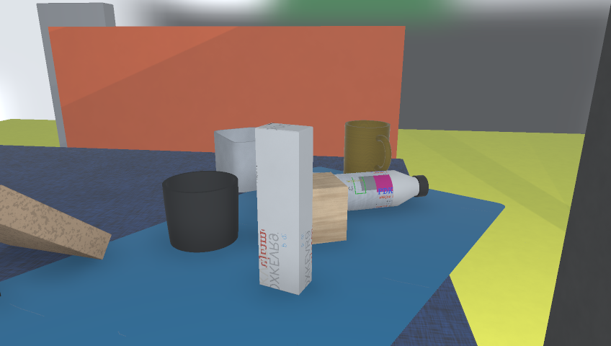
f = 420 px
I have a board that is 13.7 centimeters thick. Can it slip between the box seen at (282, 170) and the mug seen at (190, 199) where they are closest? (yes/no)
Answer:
No
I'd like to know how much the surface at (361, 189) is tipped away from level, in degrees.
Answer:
About 67°
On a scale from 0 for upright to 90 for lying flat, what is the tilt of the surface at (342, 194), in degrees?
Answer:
About 0°
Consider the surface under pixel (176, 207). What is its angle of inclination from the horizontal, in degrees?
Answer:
About 89°
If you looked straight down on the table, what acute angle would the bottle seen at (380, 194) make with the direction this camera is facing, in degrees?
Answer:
About 75°
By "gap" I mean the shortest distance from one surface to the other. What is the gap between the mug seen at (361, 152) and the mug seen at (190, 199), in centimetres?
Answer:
About 25.5 centimeters
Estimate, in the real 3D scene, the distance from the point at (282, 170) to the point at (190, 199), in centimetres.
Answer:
About 13.0 centimeters
